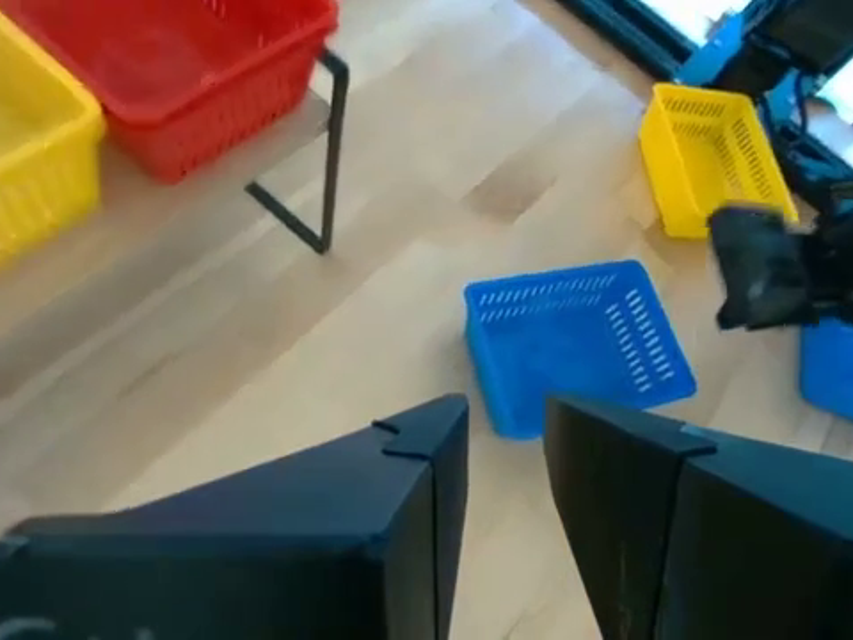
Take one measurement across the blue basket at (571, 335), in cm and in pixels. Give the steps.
Actual size ≈ 15.3 cm
Edge pixels: (476, 367), (665, 318)
Size in pixels = √((665 − 476)² + (367 − 318)²) = 195 px
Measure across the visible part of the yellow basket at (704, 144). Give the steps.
Actual size ≈ 12.9 cm
Edge pixels: (648, 176), (767, 140)
Size in pixels = √((767 − 648)² + (176 − 140)²) = 124 px
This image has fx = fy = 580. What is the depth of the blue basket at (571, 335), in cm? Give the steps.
Depth = focal length × actual size ÷ size in pixels = 580 × 15.3 ÷ 195 = 45.5 cm
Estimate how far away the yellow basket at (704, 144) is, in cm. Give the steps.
Depth = focal length × actual size ÷ size in pixels = 580 × 12.9 ÷ 124 = 60.3 cm
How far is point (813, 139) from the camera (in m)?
0.666
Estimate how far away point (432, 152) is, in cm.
52.7
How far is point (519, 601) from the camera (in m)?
0.389
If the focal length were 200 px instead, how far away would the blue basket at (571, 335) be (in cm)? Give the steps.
Depth = focal length × actual size ÷ size in pixels = 200 × 15.3 ÷ 195 = 15.7 cm
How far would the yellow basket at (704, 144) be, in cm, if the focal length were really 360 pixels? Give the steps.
Depth = focal length × actual size ÷ size in pixels = 360 × 12.9 ÷ 124 = 37.5 cm
